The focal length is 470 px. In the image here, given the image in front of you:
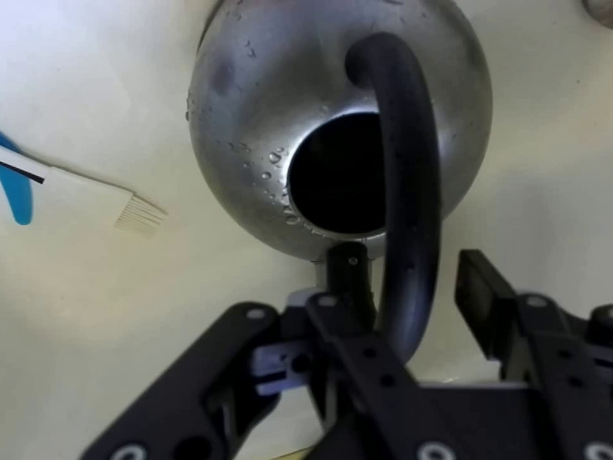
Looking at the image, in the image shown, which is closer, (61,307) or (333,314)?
(333,314)

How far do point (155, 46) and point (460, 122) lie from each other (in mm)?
201

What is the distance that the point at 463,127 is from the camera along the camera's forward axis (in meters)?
0.250

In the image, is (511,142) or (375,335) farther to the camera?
(511,142)

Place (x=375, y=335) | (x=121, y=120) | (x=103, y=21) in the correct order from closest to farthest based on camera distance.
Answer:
1. (x=375, y=335)
2. (x=103, y=21)
3. (x=121, y=120)

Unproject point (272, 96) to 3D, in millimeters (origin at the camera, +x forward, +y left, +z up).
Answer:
(242, 17, 69)

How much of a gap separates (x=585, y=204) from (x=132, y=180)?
0.350 metres

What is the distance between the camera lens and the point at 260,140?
0.805 feet

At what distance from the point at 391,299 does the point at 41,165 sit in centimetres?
30.4

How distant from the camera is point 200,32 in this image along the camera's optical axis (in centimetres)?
30.8

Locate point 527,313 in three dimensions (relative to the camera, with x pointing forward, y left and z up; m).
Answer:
(0.119, -0.057, -0.021)

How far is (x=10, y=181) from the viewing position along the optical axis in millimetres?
354

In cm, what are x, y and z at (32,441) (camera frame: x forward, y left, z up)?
(37.9, 21.9, -16.9)

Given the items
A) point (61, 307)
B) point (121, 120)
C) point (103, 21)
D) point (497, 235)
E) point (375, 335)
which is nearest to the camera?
point (375, 335)

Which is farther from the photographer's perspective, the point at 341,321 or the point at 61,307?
the point at 61,307

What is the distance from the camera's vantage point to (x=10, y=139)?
337mm

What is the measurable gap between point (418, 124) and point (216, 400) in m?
0.105

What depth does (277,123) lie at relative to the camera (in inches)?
9.48

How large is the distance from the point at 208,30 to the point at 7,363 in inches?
12.43

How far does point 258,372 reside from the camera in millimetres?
114

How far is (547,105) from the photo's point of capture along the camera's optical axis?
362mm

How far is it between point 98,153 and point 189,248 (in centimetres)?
10.8

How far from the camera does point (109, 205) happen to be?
37.4cm
